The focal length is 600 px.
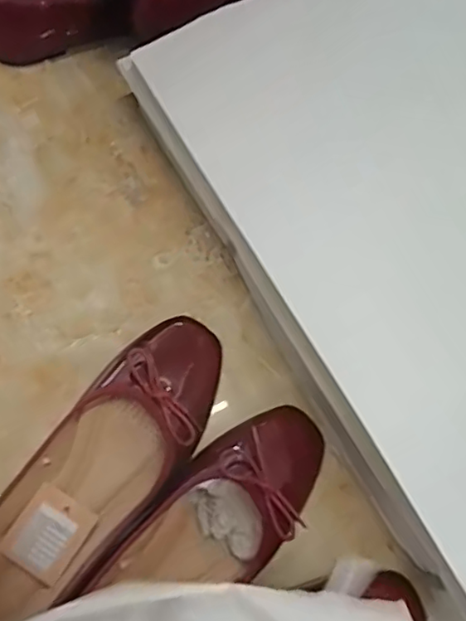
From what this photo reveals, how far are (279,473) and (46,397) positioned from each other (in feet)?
0.557

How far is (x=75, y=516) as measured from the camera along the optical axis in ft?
1.210

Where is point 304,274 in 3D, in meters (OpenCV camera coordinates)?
(0.055, -0.027, 0.505)

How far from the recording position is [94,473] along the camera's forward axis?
381 mm

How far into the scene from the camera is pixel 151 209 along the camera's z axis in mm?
458

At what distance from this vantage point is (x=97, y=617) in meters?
0.230

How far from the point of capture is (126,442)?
1.288 ft

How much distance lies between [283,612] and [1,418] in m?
0.245

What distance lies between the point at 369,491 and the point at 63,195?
31.1cm

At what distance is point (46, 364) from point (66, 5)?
0.268 m

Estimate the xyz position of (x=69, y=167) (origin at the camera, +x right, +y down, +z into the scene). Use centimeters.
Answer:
(-13.0, -10.9, 45.9)

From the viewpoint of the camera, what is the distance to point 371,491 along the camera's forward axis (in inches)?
16.50

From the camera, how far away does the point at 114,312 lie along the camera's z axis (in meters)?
0.432

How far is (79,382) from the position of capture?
16.23 inches

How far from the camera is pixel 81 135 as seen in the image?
46.9 cm

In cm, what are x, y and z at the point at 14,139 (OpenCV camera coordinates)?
(-17.2, -13.0, 45.7)

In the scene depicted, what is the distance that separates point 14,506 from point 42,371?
9.6cm
